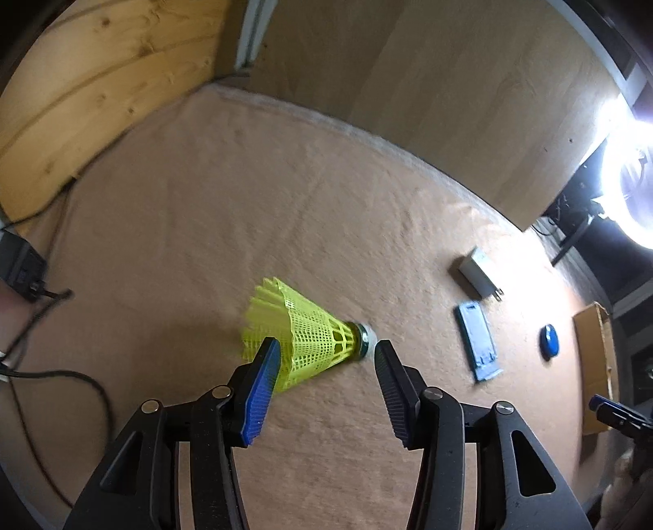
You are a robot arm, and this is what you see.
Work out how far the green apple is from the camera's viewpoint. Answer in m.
Not found

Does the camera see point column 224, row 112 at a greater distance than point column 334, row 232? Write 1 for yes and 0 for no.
1

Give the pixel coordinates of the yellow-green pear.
Not in frame

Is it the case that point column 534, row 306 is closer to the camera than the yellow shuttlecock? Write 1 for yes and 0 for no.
0

